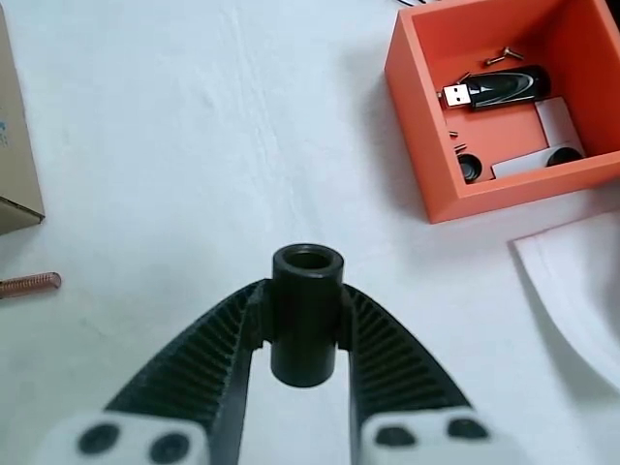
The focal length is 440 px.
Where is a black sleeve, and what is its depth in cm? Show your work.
Position in the image: (306, 333)
Endpoints: (307, 388), (314, 244)
Span in the image = √((314 − 307)² + (388 − 244)²) = 144 px
Physical span ≈ 4.7 cm
Distance from the camera = focal length × physical span / span in the image = 440 × 4.7 / 144 = 14.4 cm
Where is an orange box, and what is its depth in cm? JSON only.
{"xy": [523, 189], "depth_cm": 20.8}
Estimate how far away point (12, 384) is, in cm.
22.7
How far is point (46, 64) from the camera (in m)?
0.27
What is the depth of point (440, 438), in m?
0.07
